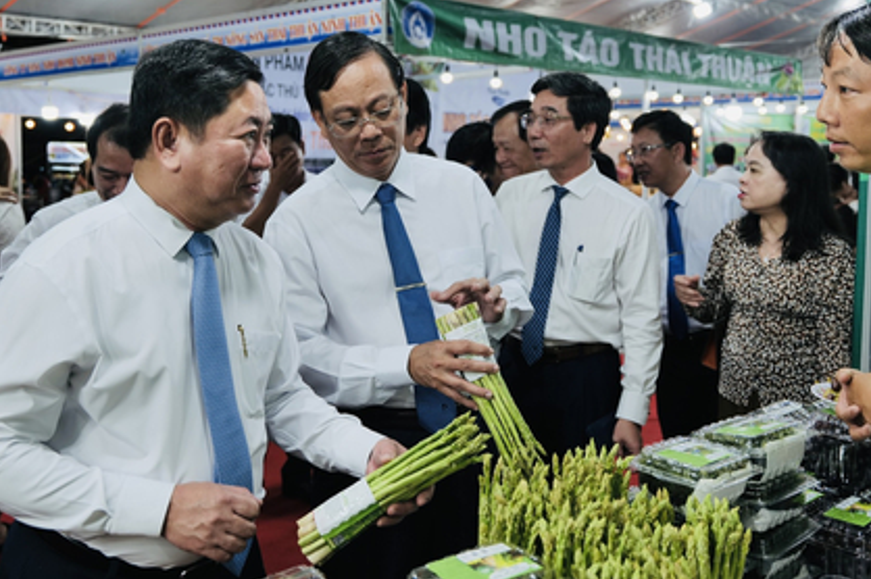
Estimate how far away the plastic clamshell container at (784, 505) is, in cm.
168.6
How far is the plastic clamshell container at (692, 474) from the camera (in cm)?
164.7
